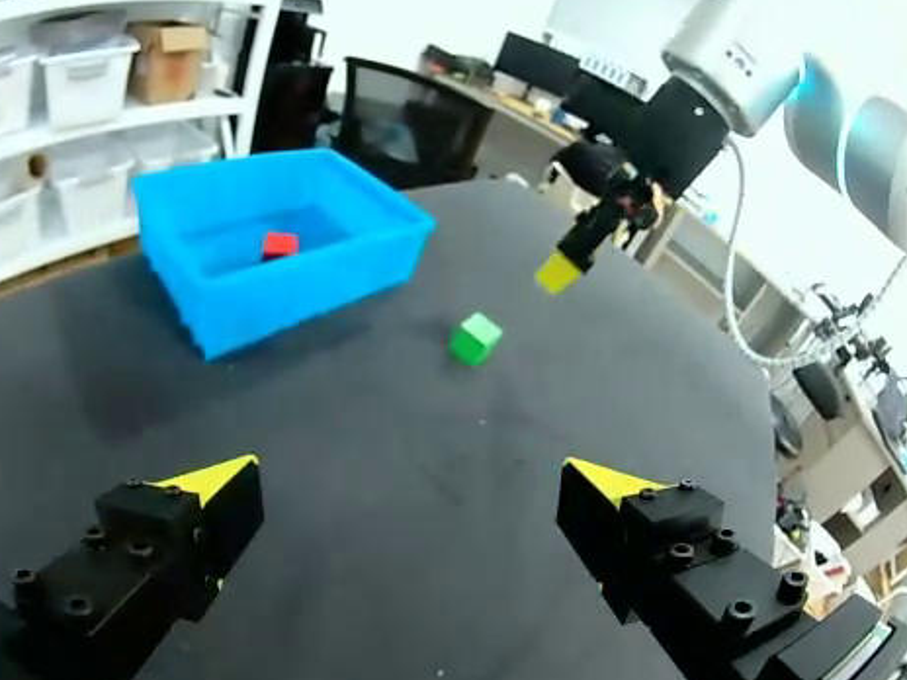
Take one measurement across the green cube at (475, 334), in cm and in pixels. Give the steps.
Real span ~ 4.4 cm
Endpoints: (458, 358), (489, 318)
Span in the image = sqrt((489 - 458)**2 + (358 - 318)**2) = 51 px
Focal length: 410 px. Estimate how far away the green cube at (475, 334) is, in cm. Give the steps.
Distance = focal length * real span / span in the image = 410 * 4.4 / 51 = 35.4 cm
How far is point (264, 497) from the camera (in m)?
0.21
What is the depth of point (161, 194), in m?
0.30
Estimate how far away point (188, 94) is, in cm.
107.2
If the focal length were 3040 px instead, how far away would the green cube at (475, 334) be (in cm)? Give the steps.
Distance = focal length * real span / span in the image = 3040 * 4.4 / 51 = 262.3 cm
